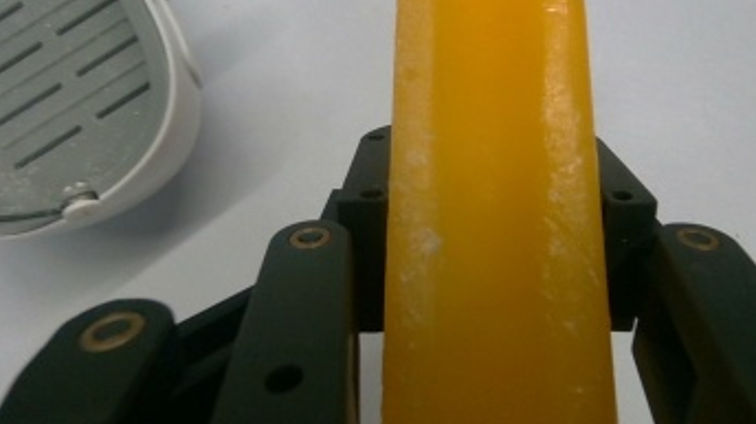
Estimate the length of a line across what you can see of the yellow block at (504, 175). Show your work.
True size: about 3.3 cm
Edges: (392, 175), (596, 175)
Size in the image = 596 - 392 = 204 px
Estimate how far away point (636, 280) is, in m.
0.084
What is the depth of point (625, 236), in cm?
8.2
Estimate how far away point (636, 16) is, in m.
0.232
